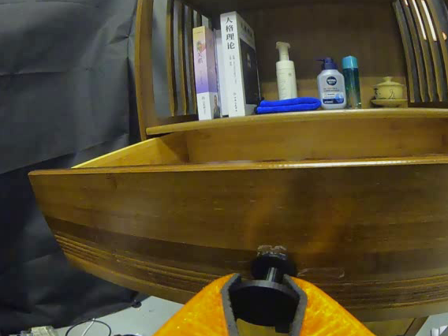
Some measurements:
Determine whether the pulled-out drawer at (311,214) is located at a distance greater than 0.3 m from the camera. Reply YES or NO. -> NO.
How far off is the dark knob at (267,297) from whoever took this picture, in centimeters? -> About 11.2 cm.
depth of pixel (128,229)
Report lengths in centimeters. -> About 18.3 cm.
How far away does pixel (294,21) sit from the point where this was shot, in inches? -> About 23.1 in.
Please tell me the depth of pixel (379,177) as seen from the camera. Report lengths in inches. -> About 4.4 in.
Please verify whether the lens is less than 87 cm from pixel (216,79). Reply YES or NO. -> YES.
